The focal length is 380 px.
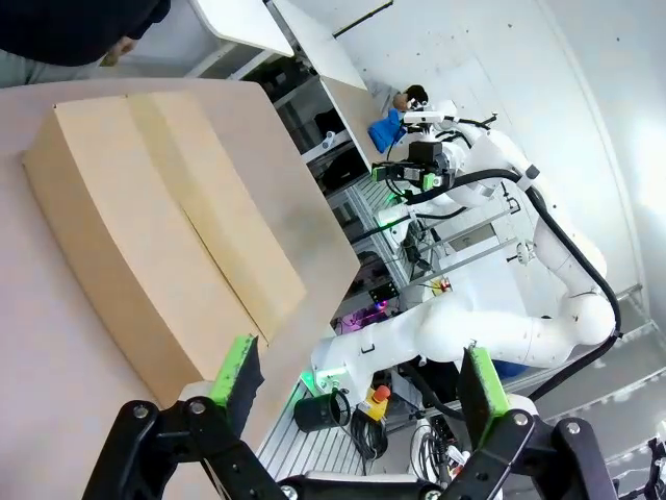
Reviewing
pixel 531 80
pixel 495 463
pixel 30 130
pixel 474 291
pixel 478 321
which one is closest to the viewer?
pixel 495 463

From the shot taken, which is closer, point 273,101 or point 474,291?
point 474,291

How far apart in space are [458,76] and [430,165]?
8.929 feet

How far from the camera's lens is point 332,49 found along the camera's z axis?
85.11 inches

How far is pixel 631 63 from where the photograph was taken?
1948 millimetres

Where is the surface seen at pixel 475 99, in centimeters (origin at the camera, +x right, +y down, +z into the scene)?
(122.3, -134.6, 291.0)

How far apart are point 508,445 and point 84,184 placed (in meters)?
0.373

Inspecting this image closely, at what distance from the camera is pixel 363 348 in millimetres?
857

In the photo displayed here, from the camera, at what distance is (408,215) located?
6.203ft

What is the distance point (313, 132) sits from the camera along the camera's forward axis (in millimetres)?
3361

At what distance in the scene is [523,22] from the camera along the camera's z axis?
2491 mm

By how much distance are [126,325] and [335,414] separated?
0.568 m

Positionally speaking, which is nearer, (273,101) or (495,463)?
(495,463)

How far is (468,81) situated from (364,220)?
191.6 centimetres

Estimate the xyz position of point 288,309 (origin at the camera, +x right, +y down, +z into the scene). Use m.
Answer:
(-0.060, 0.074, 0.508)

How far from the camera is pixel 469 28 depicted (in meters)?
2.645

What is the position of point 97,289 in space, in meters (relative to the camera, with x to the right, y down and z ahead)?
(-0.250, 0.035, 0.345)

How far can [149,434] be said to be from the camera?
8.6 cm

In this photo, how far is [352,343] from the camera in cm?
88.4

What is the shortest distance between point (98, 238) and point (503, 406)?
359mm

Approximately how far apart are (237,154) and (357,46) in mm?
2764

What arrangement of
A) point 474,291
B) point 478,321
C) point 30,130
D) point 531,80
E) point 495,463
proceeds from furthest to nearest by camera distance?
point 531,80, point 474,291, point 478,321, point 30,130, point 495,463

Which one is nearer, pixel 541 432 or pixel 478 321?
pixel 541 432
